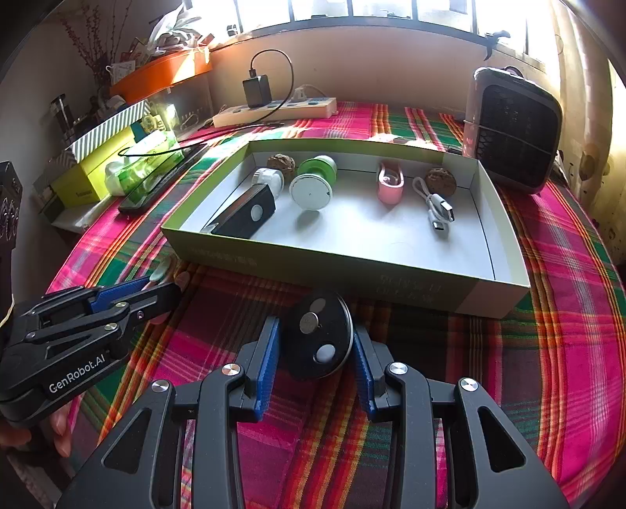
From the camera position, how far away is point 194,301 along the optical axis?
0.152 meters

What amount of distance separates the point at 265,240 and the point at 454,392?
15.5 centimetres

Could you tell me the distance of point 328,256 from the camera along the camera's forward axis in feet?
0.388

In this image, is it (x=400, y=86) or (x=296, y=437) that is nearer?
(x=296, y=437)

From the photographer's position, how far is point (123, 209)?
0.809 feet

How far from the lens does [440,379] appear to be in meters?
0.102

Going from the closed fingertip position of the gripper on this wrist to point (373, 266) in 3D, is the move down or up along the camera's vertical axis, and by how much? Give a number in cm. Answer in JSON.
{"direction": "up", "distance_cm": 3.4}

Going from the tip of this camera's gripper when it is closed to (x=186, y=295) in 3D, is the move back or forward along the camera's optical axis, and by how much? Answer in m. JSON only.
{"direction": "forward", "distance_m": 0.026}

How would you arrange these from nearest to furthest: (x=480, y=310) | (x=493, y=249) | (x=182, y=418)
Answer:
(x=182, y=418)
(x=480, y=310)
(x=493, y=249)

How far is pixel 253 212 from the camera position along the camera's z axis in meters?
0.174

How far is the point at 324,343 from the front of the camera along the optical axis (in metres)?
0.101

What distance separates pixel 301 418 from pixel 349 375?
33 millimetres

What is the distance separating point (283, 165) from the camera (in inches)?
8.15

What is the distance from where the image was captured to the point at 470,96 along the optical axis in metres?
0.167

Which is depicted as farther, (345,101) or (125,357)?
(345,101)

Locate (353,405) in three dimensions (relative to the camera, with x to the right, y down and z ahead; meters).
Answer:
(0.021, 0.070, 0.102)

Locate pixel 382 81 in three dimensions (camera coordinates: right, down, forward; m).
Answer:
(0.157, -0.399, 0.402)

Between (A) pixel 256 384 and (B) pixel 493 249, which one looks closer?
(A) pixel 256 384

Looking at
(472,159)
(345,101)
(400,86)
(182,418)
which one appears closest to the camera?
(182,418)

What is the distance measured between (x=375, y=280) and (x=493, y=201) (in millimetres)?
125

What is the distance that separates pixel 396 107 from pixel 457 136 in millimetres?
174

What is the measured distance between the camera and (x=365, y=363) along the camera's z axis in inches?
3.27

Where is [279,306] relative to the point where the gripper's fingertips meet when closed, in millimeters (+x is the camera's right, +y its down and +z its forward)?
(-20, -10, 14)

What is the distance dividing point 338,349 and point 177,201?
0.247 m

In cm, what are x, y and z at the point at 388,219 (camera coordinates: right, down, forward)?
(6.1, -3.4, 18.0)

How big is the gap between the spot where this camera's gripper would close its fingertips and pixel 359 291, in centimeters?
3.3

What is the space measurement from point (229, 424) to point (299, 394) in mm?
60
